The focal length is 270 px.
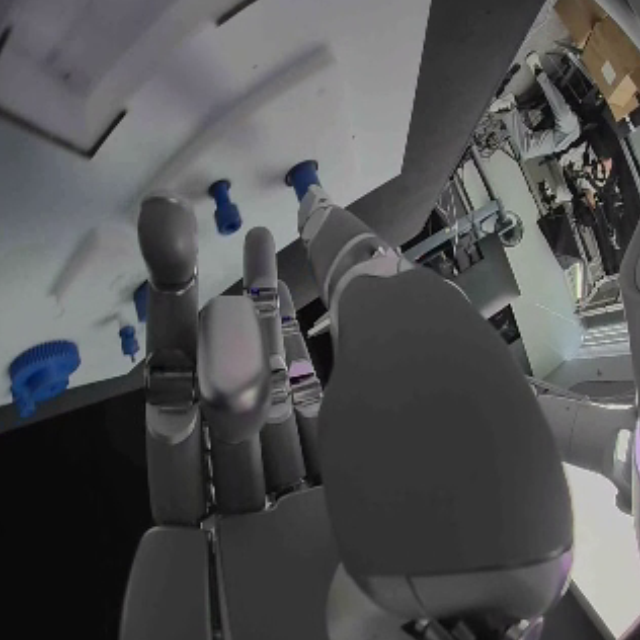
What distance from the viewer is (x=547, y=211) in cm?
217.9

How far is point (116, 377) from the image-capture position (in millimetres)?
310

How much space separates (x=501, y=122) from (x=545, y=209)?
3.183ft

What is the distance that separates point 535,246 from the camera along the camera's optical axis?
2.43 metres

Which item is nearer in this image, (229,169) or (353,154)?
(229,169)

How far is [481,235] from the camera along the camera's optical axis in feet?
4.22

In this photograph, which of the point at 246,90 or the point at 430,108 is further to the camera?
the point at 430,108

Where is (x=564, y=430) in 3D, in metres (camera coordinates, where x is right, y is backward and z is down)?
(0.404, -0.322, 0.151)

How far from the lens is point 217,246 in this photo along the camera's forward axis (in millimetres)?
186

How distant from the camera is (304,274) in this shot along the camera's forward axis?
1.283ft

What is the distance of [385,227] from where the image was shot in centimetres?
40.2

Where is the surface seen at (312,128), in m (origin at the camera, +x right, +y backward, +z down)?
(-0.005, -0.127, -0.079)

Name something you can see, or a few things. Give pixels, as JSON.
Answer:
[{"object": "white board", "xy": [57, 203]}]

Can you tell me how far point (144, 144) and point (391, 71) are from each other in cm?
12.1

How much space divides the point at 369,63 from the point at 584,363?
12.447 feet

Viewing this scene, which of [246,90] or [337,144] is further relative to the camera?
[337,144]

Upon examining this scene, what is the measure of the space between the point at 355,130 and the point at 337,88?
44 mm

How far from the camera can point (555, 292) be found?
2444mm
